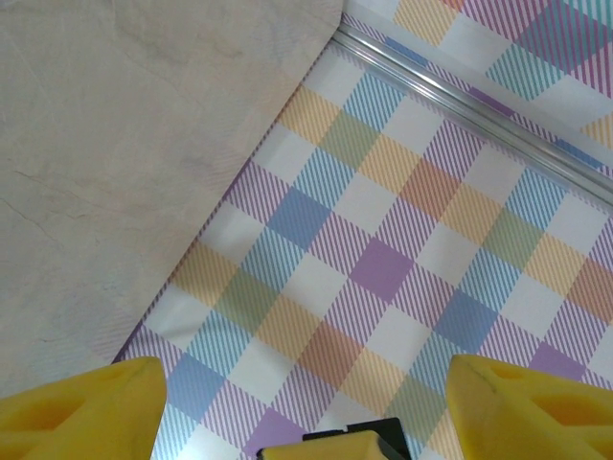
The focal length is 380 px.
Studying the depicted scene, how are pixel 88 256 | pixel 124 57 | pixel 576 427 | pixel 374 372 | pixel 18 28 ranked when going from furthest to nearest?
pixel 374 372
pixel 88 256
pixel 124 57
pixel 18 28
pixel 576 427

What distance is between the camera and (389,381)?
0.656 meters

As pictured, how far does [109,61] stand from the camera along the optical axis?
0.762 ft

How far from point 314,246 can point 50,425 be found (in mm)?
617

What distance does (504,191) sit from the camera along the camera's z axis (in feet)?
2.286

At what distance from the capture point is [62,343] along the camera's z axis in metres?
0.394

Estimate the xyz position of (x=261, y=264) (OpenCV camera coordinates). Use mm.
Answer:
(-70, 61, 679)

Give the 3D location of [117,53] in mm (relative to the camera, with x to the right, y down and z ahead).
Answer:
(-116, -112, 234)

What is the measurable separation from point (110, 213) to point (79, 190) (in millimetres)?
57

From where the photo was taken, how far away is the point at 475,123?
2.277 feet

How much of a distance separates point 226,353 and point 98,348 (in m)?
0.224

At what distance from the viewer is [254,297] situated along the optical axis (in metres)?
0.672

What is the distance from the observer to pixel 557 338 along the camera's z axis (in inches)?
26.16

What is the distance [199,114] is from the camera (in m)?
0.379

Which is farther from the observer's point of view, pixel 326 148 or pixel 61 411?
pixel 326 148

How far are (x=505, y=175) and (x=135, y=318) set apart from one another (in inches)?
27.16

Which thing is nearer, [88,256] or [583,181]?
[88,256]

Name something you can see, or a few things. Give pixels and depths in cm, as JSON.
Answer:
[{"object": "plaid wall", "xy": [383, 240], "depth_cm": 68.6}]
